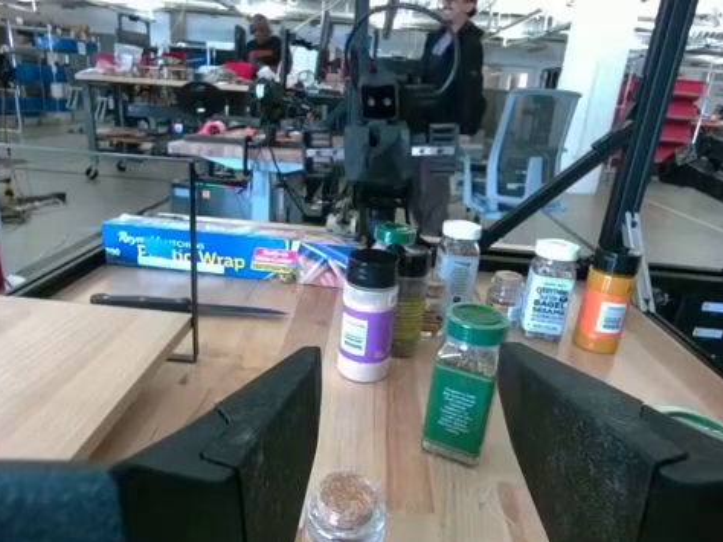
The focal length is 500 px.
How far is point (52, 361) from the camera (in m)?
0.346
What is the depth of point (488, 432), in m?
0.382
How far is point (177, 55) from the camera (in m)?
4.152
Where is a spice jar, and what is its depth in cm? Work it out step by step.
Pixel: (464, 374)
Edge pixels: (447, 457), (480, 304)
Size in the image = sqrt((480 - 447)^2 + (457 - 304)^2) = 157 px
Physical size: about 10.9 cm
Distance from the camera = focal length * physical size / size in the image = 500 * 10.9 / 157 = 34.7 cm
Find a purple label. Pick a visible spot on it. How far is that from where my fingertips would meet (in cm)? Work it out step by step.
Where the fingertips would meet: pixel (406, 366), depth: about 11.0 cm
Purple label: pixel (365, 327), depth: about 41.8 cm
Forward = object depth - fingertip depth = 41.8 - 11.0 = 30.8 cm
Right of the fingertips: about -0.6 cm
Down from the fingertips: about 2.1 cm
Total distance = sqrt(forward^2 + right^2 + down^2) = sqrt(30.8^2 + (-0.6)^2 + 2.1^2) = 30.9 cm
